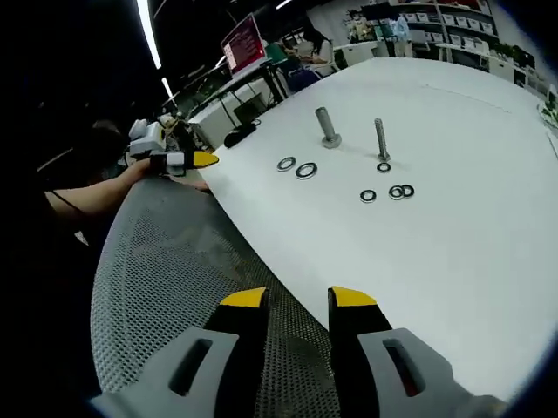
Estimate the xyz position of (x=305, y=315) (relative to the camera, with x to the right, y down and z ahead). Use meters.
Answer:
(0.014, 0.101, 0.152)

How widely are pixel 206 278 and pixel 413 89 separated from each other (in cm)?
59.9

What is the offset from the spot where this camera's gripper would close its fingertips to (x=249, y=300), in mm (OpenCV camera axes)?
(-33, -5, -38)

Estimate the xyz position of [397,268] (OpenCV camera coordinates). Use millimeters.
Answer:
(95, 53, 138)

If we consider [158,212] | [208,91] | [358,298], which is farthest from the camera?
[208,91]

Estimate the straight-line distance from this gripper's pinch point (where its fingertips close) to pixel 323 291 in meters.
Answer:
0.040

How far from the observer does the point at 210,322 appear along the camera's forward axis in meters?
0.070

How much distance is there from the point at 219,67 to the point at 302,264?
17.536 feet

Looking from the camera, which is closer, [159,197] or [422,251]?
[422,251]

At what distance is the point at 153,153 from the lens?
0.258 m

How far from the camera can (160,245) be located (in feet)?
0.594

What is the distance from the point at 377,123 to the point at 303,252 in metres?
0.175

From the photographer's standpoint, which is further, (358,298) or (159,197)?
(159,197)

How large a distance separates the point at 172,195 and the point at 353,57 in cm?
398.8

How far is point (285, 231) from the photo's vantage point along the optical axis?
220mm

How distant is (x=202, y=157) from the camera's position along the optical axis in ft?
1.037

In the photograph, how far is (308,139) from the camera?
0.340 m

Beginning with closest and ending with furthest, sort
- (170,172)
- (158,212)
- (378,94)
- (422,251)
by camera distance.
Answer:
1. (422,251)
2. (158,212)
3. (170,172)
4. (378,94)

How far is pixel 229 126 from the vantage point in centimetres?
222.3

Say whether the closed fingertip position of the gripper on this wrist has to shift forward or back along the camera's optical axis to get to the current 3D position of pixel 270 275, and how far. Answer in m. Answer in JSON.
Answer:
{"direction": "forward", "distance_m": 0.071}

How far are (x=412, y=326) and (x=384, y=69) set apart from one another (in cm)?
85.6

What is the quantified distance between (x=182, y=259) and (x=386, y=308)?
0.709 feet

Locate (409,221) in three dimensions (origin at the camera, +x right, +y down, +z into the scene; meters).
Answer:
(0.120, 0.013, 0.158)

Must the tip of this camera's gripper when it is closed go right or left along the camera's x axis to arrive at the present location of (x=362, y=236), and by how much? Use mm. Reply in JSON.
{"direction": "right", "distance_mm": 61}

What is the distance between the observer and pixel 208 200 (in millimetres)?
354

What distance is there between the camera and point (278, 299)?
0.176 m

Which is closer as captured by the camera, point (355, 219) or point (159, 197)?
point (355, 219)
